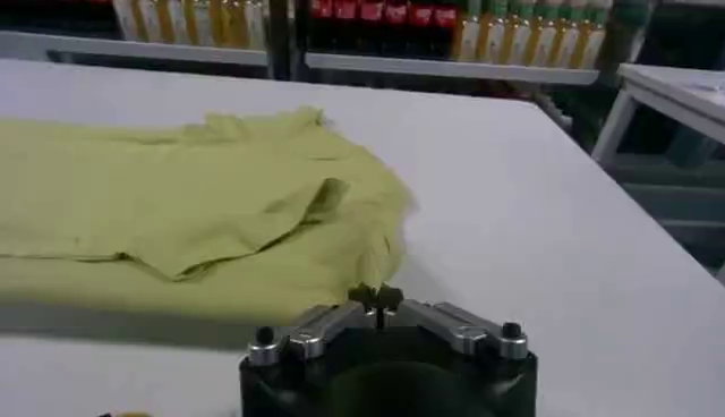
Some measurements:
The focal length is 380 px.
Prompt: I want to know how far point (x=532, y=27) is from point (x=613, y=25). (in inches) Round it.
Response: 9

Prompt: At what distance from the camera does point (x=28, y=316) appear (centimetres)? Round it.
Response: 23

